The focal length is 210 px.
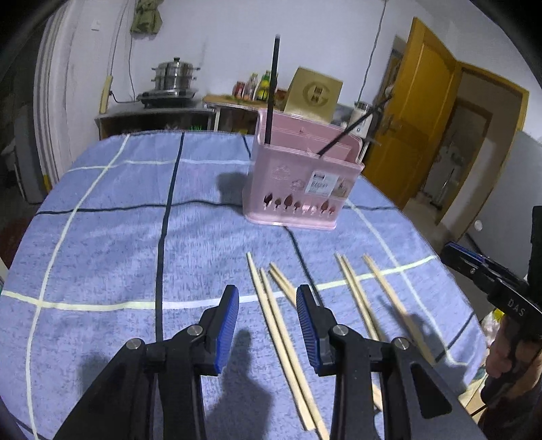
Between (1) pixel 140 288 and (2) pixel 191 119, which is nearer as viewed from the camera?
(1) pixel 140 288

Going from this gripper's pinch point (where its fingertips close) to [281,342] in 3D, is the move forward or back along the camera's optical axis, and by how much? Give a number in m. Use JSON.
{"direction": "forward", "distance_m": 0.040}

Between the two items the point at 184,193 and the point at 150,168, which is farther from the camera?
the point at 150,168

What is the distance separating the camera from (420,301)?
0.241 metres

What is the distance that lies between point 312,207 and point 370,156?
4.599 ft

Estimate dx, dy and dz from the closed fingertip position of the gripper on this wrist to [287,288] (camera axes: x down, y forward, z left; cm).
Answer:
(1.9, 8.4, -2.1)

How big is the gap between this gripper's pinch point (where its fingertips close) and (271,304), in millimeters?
74

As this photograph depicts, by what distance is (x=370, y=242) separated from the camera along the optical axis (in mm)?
311

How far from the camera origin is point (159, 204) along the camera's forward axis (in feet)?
0.862

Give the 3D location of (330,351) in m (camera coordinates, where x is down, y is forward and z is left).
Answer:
(0.044, 0.069, -0.024)

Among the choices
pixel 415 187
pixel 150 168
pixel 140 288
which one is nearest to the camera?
pixel 140 288

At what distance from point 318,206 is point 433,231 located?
2.839 m

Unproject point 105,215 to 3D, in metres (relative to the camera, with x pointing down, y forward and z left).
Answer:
(-0.030, 0.222, 0.226)

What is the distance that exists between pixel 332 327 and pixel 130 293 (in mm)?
181

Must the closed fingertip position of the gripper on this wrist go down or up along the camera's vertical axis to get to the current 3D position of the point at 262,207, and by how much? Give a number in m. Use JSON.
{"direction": "up", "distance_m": 0.074}

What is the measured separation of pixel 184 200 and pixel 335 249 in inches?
8.93

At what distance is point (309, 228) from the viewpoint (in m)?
0.298

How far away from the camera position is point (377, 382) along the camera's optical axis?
0.487ft

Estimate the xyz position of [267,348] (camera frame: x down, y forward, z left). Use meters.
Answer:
(0.098, 0.164, 0.001)

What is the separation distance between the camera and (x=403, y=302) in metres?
0.233

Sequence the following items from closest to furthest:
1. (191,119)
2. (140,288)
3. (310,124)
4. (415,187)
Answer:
(140,288), (310,124), (191,119), (415,187)

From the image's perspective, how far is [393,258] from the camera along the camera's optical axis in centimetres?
29.7

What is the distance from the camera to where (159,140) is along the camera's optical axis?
1.382 ft

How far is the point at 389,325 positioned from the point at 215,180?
1.128ft

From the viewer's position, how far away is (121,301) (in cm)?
15.4

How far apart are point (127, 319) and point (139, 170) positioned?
0.286 metres

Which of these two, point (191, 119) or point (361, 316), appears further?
point (191, 119)
